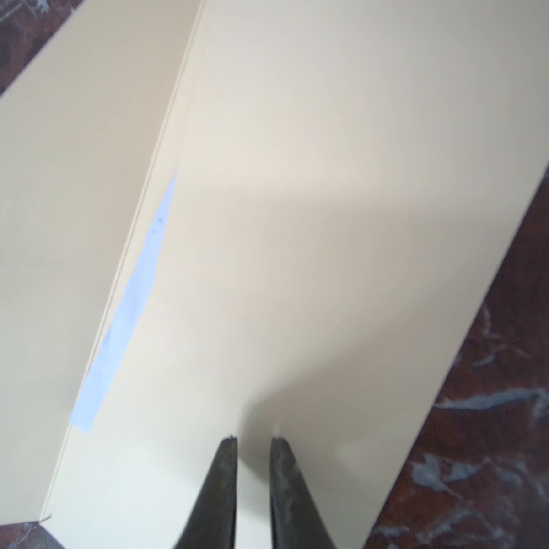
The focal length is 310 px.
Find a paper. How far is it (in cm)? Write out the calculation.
Location: (137, 292)
Edges: (78, 427), (166, 222)
Span in pixels = √((166 - 78)² + (427 - 222)²) = 223 px
Real span ≈ 8.5 cm
Depth = focal length × real span / span in pixels = 310 × 8.5 / 223 = 11.8 cm
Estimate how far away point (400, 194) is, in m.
0.084
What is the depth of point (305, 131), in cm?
9.0
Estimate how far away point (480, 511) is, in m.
0.081
